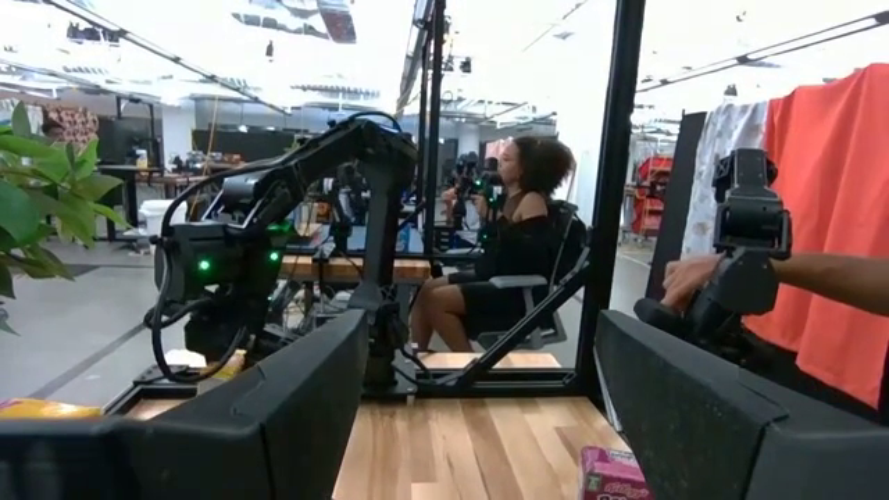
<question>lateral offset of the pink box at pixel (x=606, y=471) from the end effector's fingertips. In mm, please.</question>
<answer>Relative to the jaws, the side-to-side position of the pink box at pixel (x=606, y=471) is 132mm right.</answer>
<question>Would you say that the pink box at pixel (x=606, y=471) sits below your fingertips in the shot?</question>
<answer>Yes.</answer>
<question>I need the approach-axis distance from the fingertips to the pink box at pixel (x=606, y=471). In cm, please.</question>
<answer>The forward distance from the fingertips along the approach axis to the pink box at pixel (x=606, y=471) is 21.4cm.</answer>
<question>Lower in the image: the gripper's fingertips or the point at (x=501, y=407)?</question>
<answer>The point at (x=501, y=407) is lower in the image.</answer>
